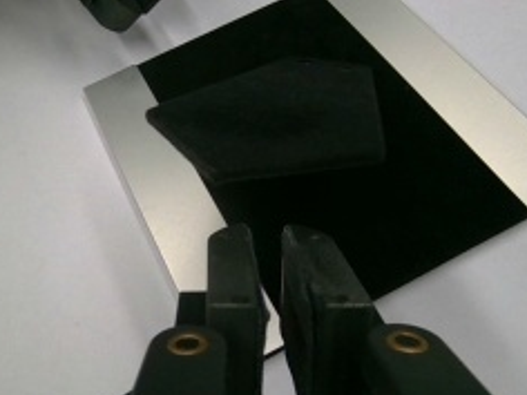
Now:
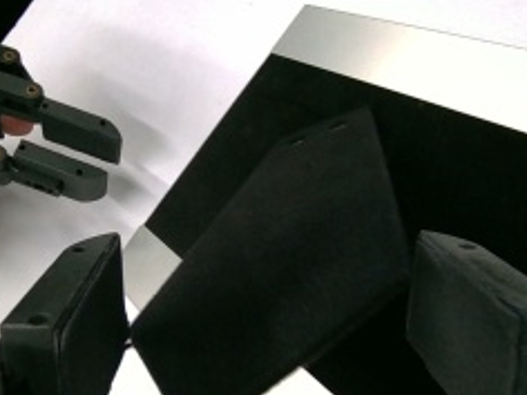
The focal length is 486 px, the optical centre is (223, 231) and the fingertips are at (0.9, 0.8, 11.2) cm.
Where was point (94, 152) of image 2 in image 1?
out of view
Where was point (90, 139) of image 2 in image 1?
out of view
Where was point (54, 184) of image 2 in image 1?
out of view
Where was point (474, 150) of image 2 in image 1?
[427, 138]
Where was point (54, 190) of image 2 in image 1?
out of view
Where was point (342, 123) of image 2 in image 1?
[347, 68]
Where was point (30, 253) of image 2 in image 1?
[12, 40]
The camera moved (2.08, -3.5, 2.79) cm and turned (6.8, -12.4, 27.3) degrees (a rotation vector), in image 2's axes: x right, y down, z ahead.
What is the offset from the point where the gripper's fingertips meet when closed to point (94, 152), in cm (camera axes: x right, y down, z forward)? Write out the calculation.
Match in image 1: out of view, so can't triangulate
Depth by eye ≈ 24.4 cm
Right of the camera = (x − centre x) × depth / focal length = (94 − 223) × 24.4 / 486 = -6.5 cm
Down from the camera = (y − centre y) × depth / focal length = (152 − 231) × 24.4 / 486 = -4.0 cm
From the fingertips = (right, down, depth) − fingertips = (-6.5, -4.0, 24.4) − (0.9, 0.8, 11.2) = (-7.4, -4.8, 13.2) cm
Would the fingertips close on that exact spot? no
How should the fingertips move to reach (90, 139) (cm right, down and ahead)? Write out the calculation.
Match in image 1: out of view, so can't triangulate
Depth by eye ≈ 23.8 cm
Right of the camera = (x − centre x) × depth / focal length = (90 − 223) × 23.8 / 486 = -6.5 cm
Down from the camera = (y − centre y) × depth / focal length = (139 − 231) × 23.8 / 486 = -4.5 cm
From the fingertips = (right, down, depth) − fingertips = (-6.5, -4.5, 23.8) − (0.9, 0.8, 11.2) = (-7.4, -5.3, 12.6) cm
Would the fingertips close on that exact spot? no
